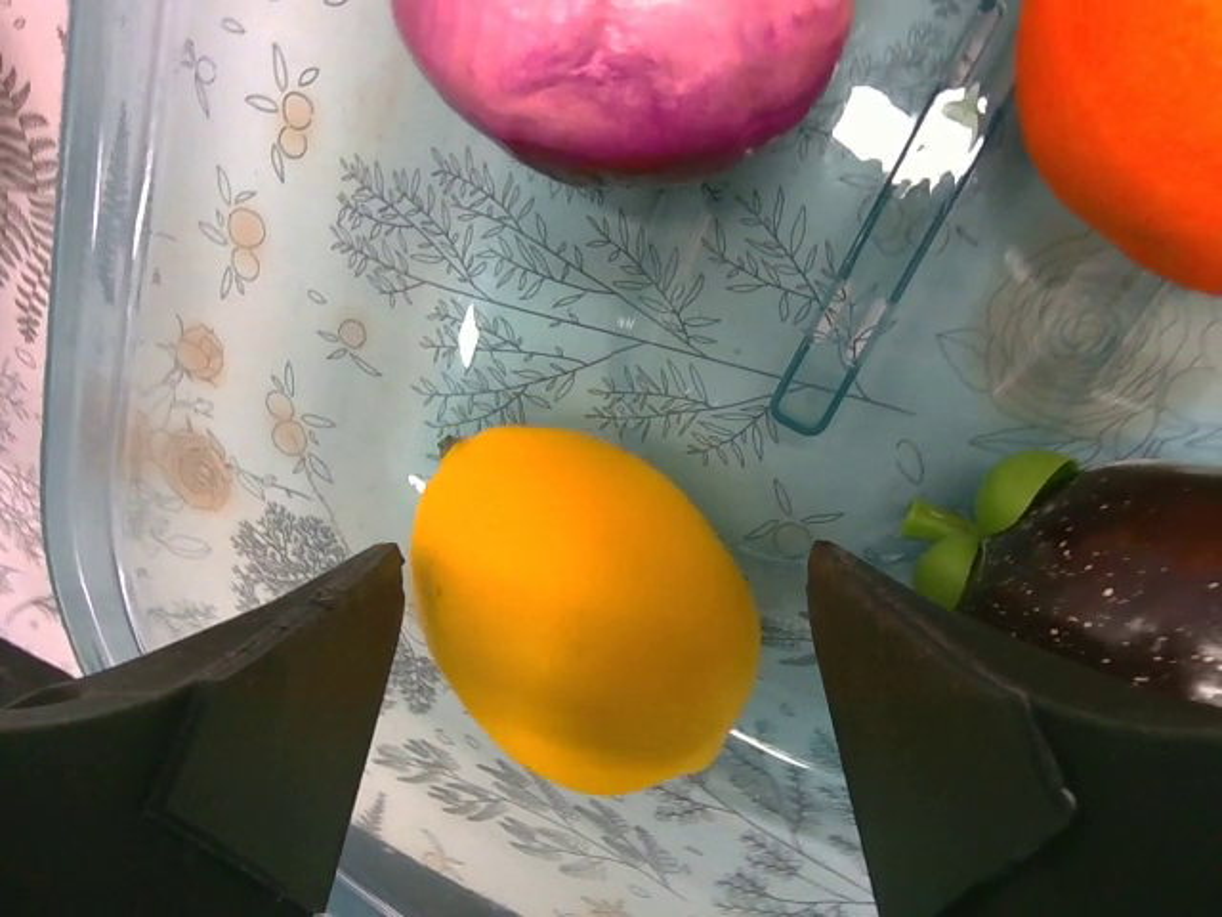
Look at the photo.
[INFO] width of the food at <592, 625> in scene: 0.061 metres
